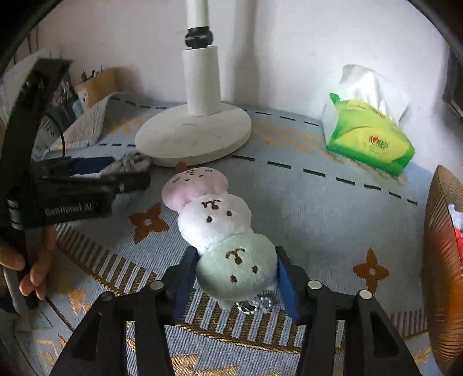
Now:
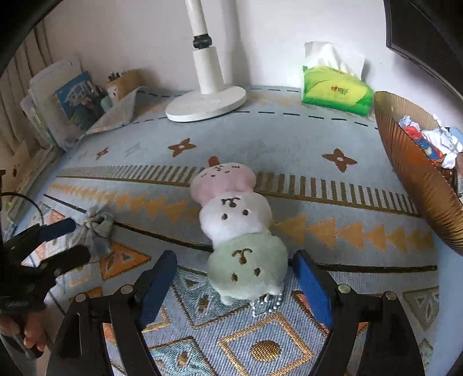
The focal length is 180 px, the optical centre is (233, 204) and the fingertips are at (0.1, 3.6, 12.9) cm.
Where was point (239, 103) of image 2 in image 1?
[241, 141]
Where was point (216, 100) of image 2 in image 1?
[207, 130]
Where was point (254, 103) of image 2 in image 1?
[261, 143]
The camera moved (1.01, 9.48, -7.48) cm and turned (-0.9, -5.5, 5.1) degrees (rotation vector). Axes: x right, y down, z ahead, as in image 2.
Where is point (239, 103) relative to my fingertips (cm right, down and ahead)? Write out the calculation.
Same point in image 1: (241, 141)
Lens distortion: too large to triangulate
Estimated depth ≈ 26.5 cm
Right of the camera ≈ 1.1 cm
Down from the camera ≈ -16.9 cm
Offset = (right, down, depth) - fingertips = (1.1, -16.9, 26.5) - (0.1, 3.6, 12.9) = (1.0, -20.5, 13.6) cm
If I closed now, would that point be between the fingertips? no
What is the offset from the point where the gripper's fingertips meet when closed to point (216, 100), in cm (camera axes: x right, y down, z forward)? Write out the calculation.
Same point in image 1: (207, 130)
Lens distortion: too large to triangulate
Estimated depth ≈ 27.2 cm
Right of the camera ≈ -3.0 cm
Down from the camera ≈ -18.0 cm
Offset = (right, down, depth) - fingertips = (-3.0, -18.0, 27.2) - (0.1, 3.6, 12.9) = (-3.1, -21.6, 14.3) cm
If I closed now, would that point be between the fingertips? no
